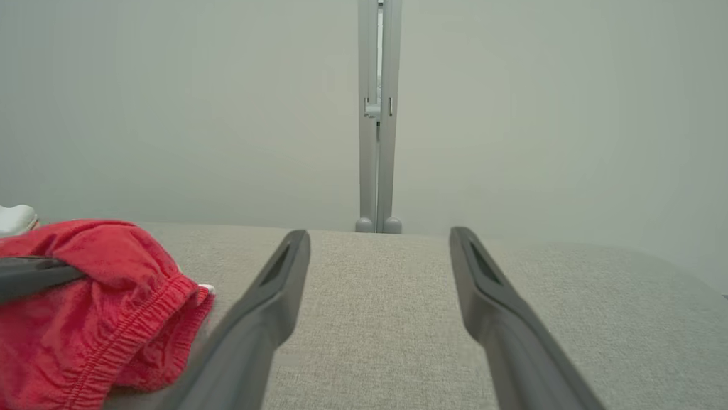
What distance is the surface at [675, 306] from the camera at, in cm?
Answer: 33.7 centimetres
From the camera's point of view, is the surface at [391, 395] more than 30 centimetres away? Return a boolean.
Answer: False
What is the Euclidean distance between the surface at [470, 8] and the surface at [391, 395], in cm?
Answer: 64.0 centimetres
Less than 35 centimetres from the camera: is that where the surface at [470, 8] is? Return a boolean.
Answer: False
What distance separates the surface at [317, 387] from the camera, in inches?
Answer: 9.5 inches
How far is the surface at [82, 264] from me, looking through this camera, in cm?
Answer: 18.2 centimetres
